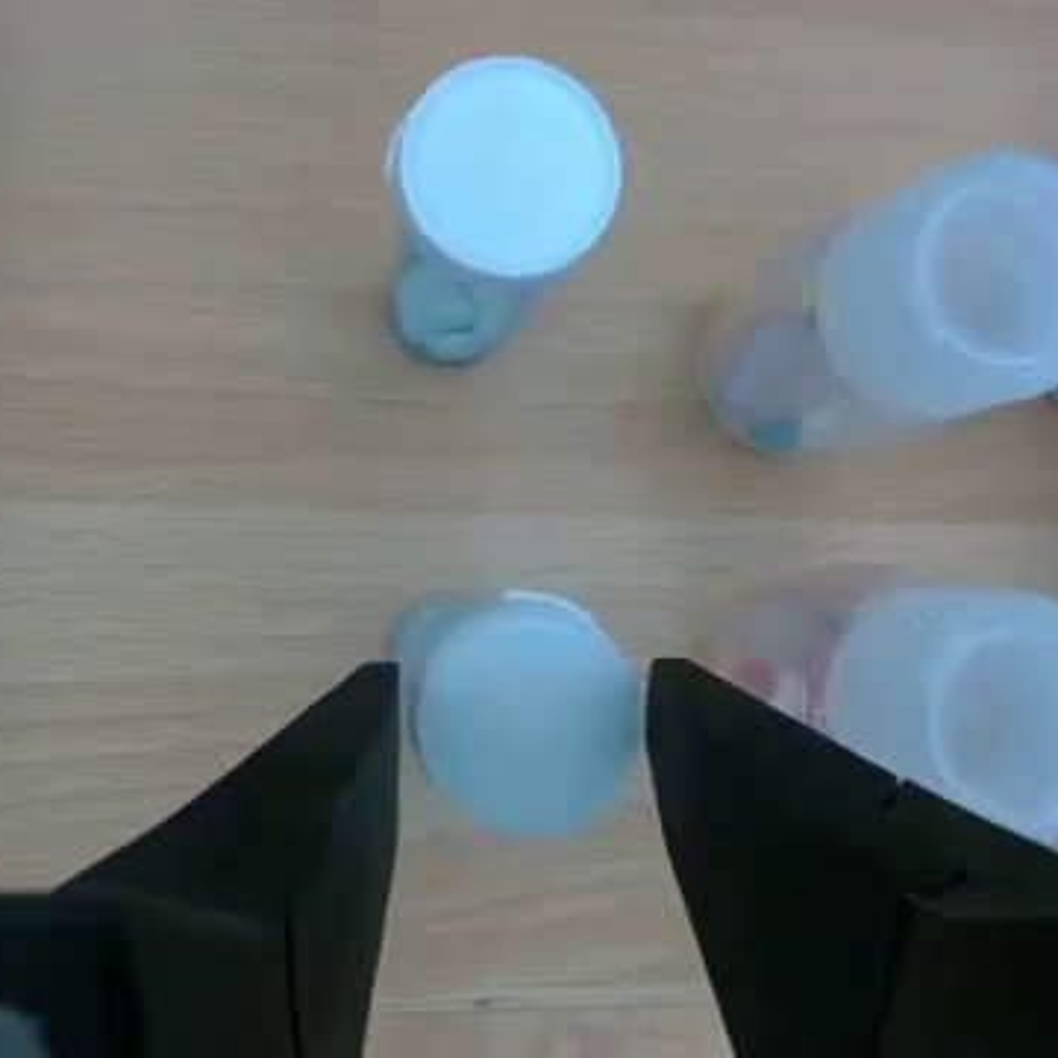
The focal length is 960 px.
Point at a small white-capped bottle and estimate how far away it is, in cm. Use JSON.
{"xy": [918, 321], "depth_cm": 11.7}
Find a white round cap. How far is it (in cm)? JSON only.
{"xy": [977, 695], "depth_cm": 11.4}
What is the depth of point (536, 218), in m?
0.11
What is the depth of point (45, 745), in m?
0.16
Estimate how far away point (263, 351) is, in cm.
16.6
